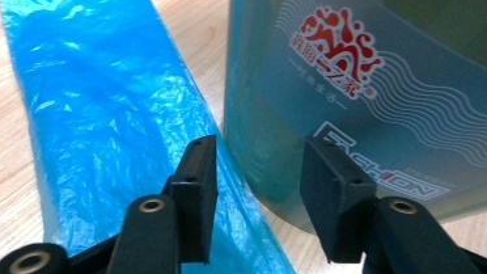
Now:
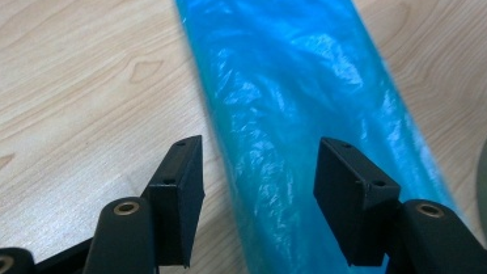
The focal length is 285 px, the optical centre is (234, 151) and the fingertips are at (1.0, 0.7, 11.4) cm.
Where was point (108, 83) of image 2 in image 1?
out of view
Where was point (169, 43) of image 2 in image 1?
[2, 79]
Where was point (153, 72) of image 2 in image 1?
out of view
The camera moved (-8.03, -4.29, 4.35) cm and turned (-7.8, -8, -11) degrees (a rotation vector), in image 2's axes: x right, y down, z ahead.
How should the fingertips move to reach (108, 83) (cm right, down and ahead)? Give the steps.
Match in image 1: out of view, so can't triangulate
Depth by eye: about 14.7 cm
Right of the camera = (x - centre x) * depth / focal length = (108 - 234) * 14.7 / 285 = -6.5 cm
Down from the camera = (y - centre y) * depth / focal length = (83 - 151) * 14.7 / 285 = -3.5 cm
Offset = (right, down, depth) - fingertips = (-6.5, -3.5, 14.7) - (1.0, 0.7, 11.4) = (-7.5, -4.2, 3.3) cm
Between the fingers? no
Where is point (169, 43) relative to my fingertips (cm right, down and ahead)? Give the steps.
Match in image 1: (2, 79)
Lens distortion: small
With the camera's turn undone = (2, 79) rotated by (7.8, 8, 11) degrees = (72, 7)
Shift in x = 72 - 169 = -97 px
Pixels from centre = 72 - 234 = -162 px
Depth = (focal length * move right - pixels from centre * move ahead) / shift = (285 * (-8.03) - (-162) * 4.35) / (-97) = (-2288.55 - (-704.7)) / (-97) = -1583.85 / (-97) = 16.3 cm
Right of the camera = (x - centre x) * depth / focal length = (169 - 234) * 16.3 / 285 = -3.7 cm
Down from the camera = (y - centre y) * depth / focal length = (43 - 151) * 16.3 / 285 = -6.2 cm
Offset = (right, down, depth) - fingertips = (-3.7, -6.2, 16.3) - (1.0, 0.7, 11.4) = (-4.7, -6.9, 4.9) cm
Between the fingers? no
